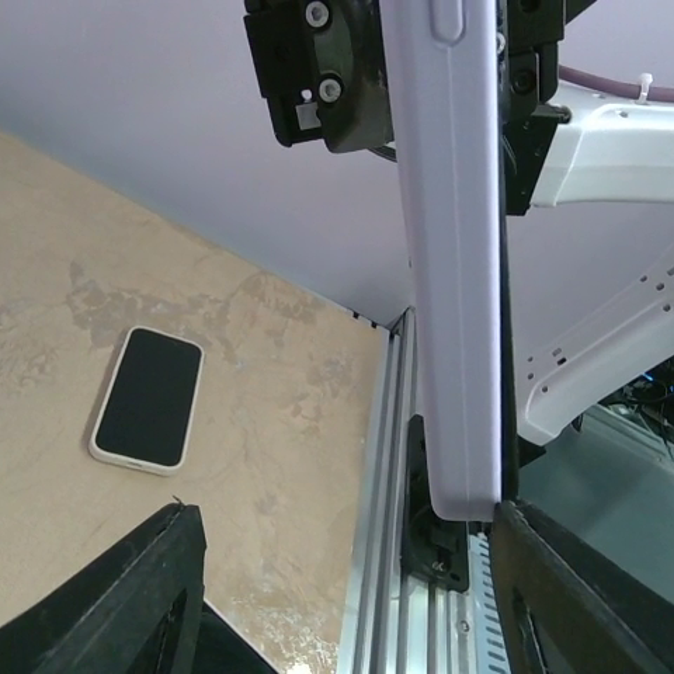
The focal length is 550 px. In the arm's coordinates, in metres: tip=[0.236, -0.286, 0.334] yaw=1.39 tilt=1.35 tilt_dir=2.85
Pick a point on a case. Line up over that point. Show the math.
Case: pixel (448, 281)
Spot straight below the gripper: below the picture
Offset right in the picture ≈ -0.006 m
Offset up in the picture ≈ 0.014 m
Picture right, in the arm's axes = (cos(yaw), sin(yaw)) = (cos(1.39), sin(1.39)) = (0.180, 0.984)
Picture up, in the arm's axes = (-sin(yaw), cos(yaw)) = (-0.984, 0.180)
Move = offset right × picture right + offset up × picture up = -0.006 × (0.180, 0.984) + 0.014 × (-0.984, 0.180) = (-0.015, -0.003) m
Goal = tip + move = (0.236, -0.286) + (-0.015, -0.003) = (0.221, -0.289) m
Length of the move = √((-0.015)² + (-0.003)²) = 0.015 m
Lined up to begin with (within 0.02 m)? 0.015 < 0.02, so yes
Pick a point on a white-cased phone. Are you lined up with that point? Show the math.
White-cased phone: pixel (148, 398)
Spot straight below the gripper: below the picture
Offset right in the picture ≈ -0.038 m
Offset up in the picture ≈ 0.283 m
Picture right, in the arm's axes = (cos(yaw), sin(yaw)) = (cos(1.39), sin(1.39)) = (0.180, 0.984)
Picture up, in the arm's axes = (-sin(yaw), cos(yaw)) = (-0.984, 0.180)
Move = offset right × picture right + offset up × picture up = -0.038 × (0.180, 0.984) + 0.283 × (-0.984, 0.180) = (-0.285, 0.014) m
Goal = tip + move = (0.236, -0.286) + (-0.285, 0.014) = (-0.049, -0.272) m
Length of the move = √((-0.285)² + 0.014²) = 0.285 m
Lined up (within 0.02 m)? 0.285 ≥ 0.02, so no
